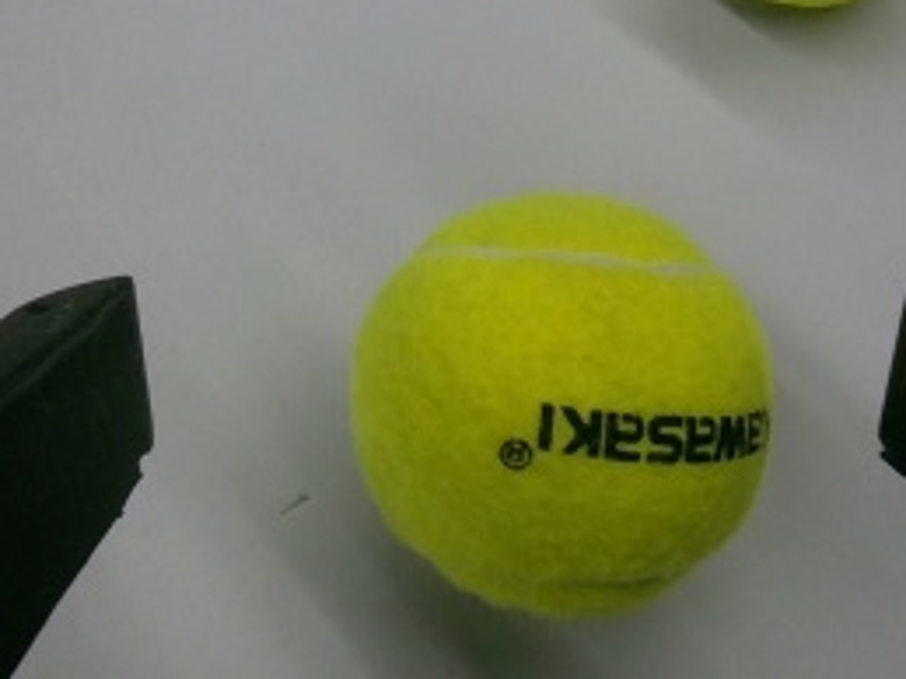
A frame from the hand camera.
The tennis ball at (561,372) has a width of 5.8 cm.
The tennis ball at (561,372) lies at roughly 9.7 cm from the camera.
